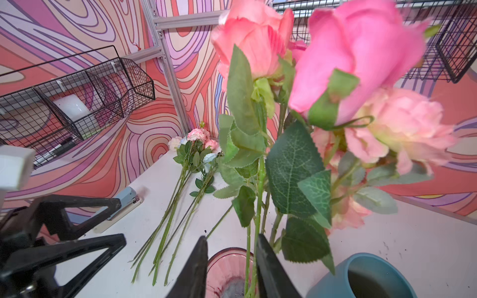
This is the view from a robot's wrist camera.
Prompt: By how much, and which way, is the vase at (366, 276) off to the side of the gripper? Reply in plain English.
Response: Estimate: 19.2cm to the right.

Prompt: how much left or right till im lined up with the stem at (211, 233)
Reply in plain English.
Response: About 5.8cm to the left.

Prompt: How far does the arm still need to advance before the fingertips are even with the stem at (211, 233)? Reply in plain English.
Response: The stem at (211, 233): 26.8cm.

Prompt: depth of the vase at (366, 276)
Reply in plain English.
Response: 23.5cm, roughly.

Prompt: From the hand camera, give the vase at (366, 276)'s vertical offset from the gripper centerline. Reply in plain English.
Response: Around 16.8cm down, I think.

